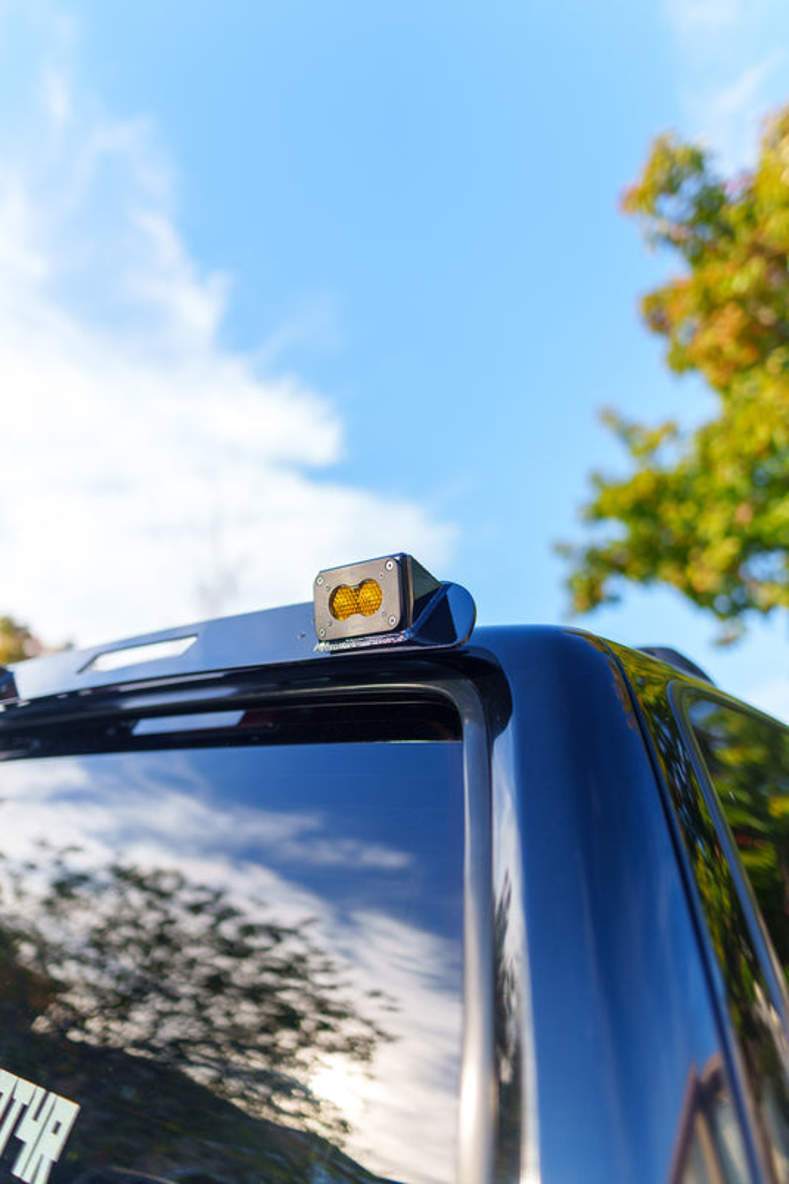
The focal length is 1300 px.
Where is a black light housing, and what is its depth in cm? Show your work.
Position in the image: (388, 605)
Edges: (314, 602), (474, 611)
Apparent size = √((474 − 314)² + (611 − 602)²) = 160 px
Real size ≈ 13.0 cm
Depth = focal length × real size / apparent size = 1300 × 13.0 / 160 = 105.6 cm
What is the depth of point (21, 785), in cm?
142.2
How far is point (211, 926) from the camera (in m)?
1.129
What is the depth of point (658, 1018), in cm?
90.7
